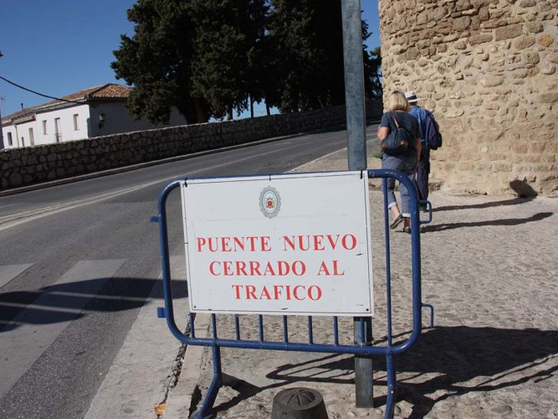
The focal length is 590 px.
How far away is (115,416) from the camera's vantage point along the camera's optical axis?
10.6ft

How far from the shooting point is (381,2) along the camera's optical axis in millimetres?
11079

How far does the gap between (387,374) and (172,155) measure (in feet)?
77.4

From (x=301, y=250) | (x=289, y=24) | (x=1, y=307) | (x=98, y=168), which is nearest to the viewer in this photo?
(x=301, y=250)

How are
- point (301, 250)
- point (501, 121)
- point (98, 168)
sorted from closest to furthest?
point (301, 250), point (501, 121), point (98, 168)

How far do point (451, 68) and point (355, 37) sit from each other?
300 inches

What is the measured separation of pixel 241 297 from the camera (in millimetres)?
3213

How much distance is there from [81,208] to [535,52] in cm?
880

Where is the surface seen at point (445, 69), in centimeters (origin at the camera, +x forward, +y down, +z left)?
(1006, -239, -286)

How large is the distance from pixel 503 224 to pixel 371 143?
13509 millimetres

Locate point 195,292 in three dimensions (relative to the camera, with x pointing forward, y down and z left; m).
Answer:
(3.30, 0.47, 0.47)

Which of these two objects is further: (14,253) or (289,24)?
(289,24)

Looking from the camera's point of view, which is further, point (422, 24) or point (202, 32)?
point (202, 32)

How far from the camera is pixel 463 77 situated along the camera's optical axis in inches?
386

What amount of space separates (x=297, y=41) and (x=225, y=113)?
349 inches

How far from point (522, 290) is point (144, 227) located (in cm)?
605

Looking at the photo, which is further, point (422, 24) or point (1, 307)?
point (422, 24)

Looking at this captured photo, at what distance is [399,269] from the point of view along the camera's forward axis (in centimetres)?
562

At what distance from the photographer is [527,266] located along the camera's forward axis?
214 inches

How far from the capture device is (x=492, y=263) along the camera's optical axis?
5632 millimetres

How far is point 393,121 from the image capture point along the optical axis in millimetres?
6728

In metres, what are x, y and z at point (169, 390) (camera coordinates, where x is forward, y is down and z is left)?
(3.42, 1.05, 0.64)

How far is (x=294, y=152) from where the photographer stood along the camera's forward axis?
22.2m
